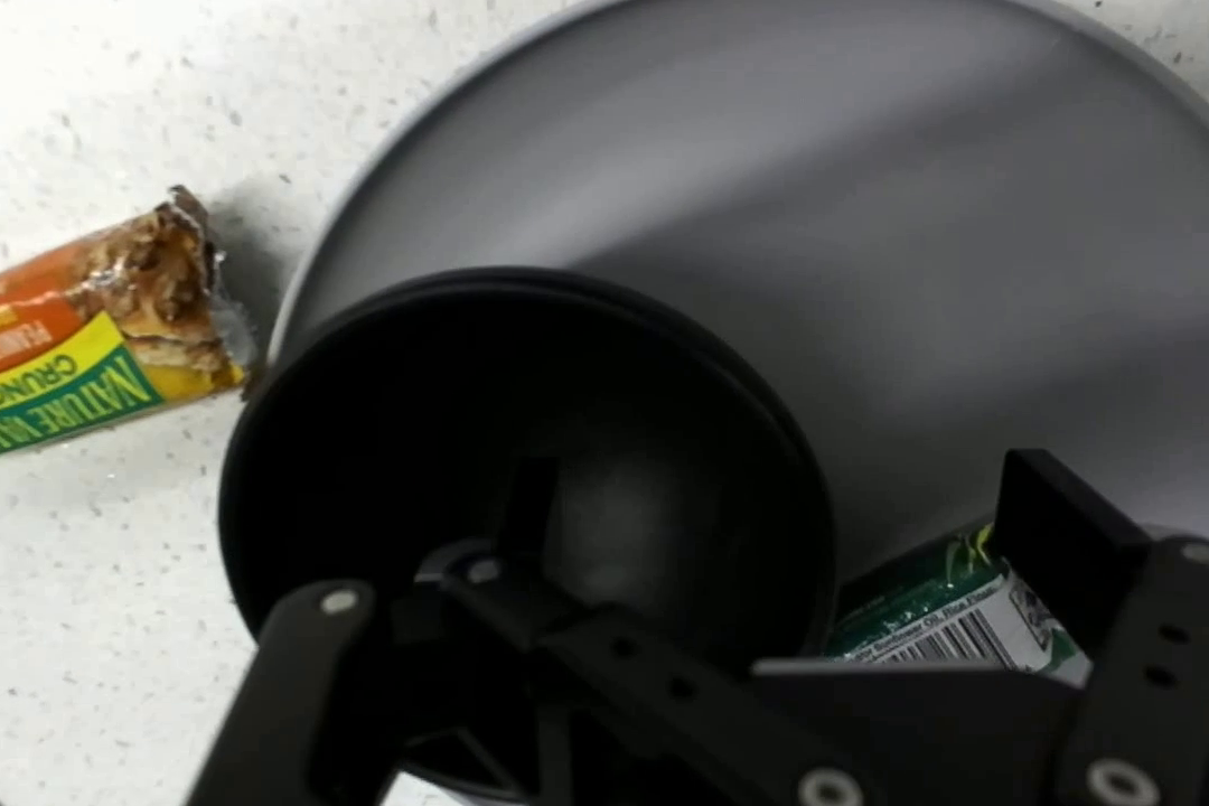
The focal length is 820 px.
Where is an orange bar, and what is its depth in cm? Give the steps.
Location: (59, 348)
Opposite edges: (32, 259), (86, 432)
Size in the image = √((86 - 32)² + (432 - 259)²) = 181 px
Physical size ≈ 4.2 cm
Distance from the camera = focal length · physical size / size in the image = 820 · 4.2 / 181 = 19.0 cm
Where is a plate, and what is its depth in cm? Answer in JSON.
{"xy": [909, 225], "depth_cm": 19.2}
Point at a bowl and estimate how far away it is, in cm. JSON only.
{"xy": [642, 503], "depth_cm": 20.6}
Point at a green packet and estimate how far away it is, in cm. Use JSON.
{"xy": [944, 616], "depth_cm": 20.4}
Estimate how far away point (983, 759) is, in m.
0.08
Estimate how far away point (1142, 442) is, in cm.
21.0
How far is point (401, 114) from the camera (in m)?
0.19
